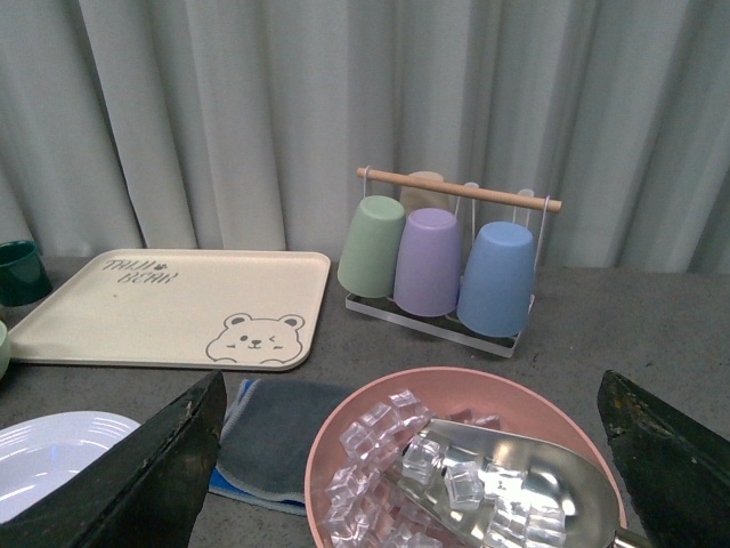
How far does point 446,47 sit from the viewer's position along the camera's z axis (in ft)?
1.91

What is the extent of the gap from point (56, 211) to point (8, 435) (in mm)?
452

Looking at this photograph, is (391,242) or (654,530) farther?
(391,242)

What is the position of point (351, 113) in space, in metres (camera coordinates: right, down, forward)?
(-0.019, -0.224, 0.613)

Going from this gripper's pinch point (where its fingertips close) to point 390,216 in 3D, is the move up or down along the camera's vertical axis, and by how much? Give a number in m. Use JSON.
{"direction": "up", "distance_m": 0.093}

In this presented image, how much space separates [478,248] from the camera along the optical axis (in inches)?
18.48

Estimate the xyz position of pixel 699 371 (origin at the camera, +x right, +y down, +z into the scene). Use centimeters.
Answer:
(38.5, 10.6, 51.8)

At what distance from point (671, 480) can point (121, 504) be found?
0.09 metres

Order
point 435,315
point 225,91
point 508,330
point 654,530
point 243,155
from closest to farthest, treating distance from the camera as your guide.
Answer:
point 654,530 → point 508,330 → point 435,315 → point 225,91 → point 243,155

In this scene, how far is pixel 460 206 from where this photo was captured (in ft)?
1.89

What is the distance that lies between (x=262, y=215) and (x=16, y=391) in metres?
0.38

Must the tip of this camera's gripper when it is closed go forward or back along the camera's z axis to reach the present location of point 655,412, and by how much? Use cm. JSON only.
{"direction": "back", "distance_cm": 1.7}

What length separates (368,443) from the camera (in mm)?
344

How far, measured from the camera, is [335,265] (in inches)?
29.00

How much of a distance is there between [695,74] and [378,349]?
1.830ft

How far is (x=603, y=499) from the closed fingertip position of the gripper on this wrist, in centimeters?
24.7

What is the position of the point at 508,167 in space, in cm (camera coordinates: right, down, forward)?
(21.6, -17.0, 68.8)

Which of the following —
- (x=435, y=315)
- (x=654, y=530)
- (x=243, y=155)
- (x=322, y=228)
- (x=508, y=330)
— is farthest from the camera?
(x=322, y=228)

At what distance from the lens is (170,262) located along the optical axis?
740mm

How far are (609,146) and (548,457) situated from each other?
0.52 m

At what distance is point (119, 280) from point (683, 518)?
0.75m

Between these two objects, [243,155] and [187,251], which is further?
[187,251]

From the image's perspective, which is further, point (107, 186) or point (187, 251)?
point (187, 251)

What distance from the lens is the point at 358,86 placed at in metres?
0.60

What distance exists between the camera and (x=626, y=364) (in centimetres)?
52.8

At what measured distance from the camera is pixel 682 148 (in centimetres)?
64.5

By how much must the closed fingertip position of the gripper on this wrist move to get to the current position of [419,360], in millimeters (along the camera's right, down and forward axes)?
(56, 73, 439)
